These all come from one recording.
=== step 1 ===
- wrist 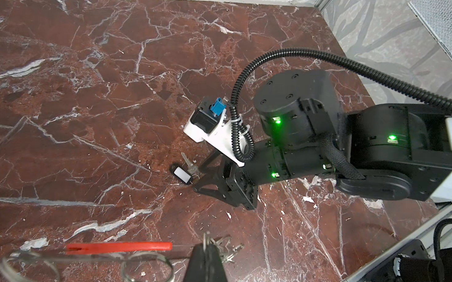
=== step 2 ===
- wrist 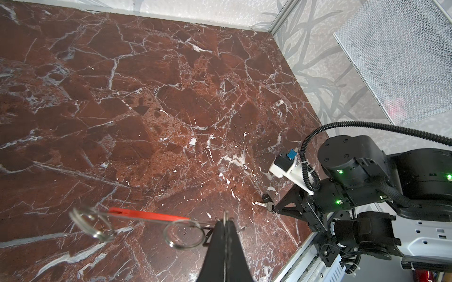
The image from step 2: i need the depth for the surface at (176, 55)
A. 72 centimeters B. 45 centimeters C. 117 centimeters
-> B
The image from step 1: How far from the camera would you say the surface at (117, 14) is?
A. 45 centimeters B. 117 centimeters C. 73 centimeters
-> A
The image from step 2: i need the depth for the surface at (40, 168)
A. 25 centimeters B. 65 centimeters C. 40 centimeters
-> A
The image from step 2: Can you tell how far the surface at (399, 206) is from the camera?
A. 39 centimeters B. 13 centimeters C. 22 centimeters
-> C
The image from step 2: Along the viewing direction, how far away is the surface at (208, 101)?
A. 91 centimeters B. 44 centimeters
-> B
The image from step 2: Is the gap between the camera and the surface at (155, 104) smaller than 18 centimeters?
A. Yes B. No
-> B
